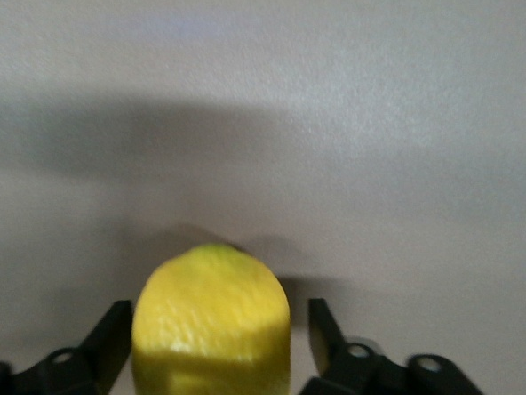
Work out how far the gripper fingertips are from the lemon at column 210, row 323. I estimate 0.055 metres.
